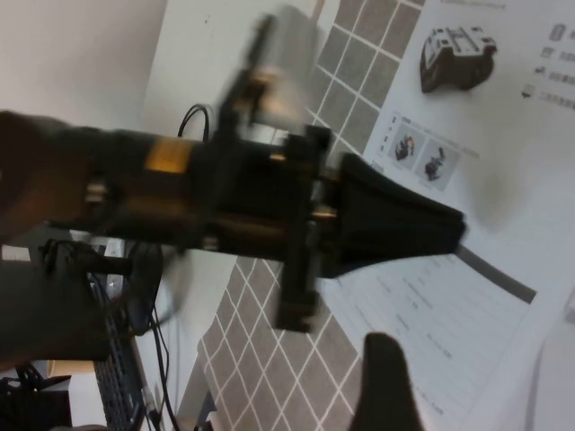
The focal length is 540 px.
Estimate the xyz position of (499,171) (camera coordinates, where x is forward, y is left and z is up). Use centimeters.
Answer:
(31.2, -12.1, 3.2)

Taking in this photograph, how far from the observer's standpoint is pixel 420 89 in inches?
15.32

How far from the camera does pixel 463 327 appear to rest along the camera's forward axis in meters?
0.329

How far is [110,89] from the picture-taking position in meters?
1.139

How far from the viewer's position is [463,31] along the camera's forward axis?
1.174 ft

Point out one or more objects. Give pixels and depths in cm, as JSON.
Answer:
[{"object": "book", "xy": [467, 296], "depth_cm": 32.9}]

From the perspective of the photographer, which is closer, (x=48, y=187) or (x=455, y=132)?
(x=48, y=187)

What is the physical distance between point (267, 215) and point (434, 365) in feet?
0.556

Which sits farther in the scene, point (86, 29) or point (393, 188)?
point (86, 29)

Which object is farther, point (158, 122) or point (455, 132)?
point (158, 122)

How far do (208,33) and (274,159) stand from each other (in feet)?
1.977

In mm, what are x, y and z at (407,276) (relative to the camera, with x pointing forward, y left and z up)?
(375, -83, -33)

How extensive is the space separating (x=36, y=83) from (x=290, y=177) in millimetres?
995

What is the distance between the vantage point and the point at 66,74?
1087 mm

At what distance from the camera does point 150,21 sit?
1091mm

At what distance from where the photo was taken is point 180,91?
87.4 cm

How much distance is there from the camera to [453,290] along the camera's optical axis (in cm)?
33.8

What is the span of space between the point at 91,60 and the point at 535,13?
0.968 m
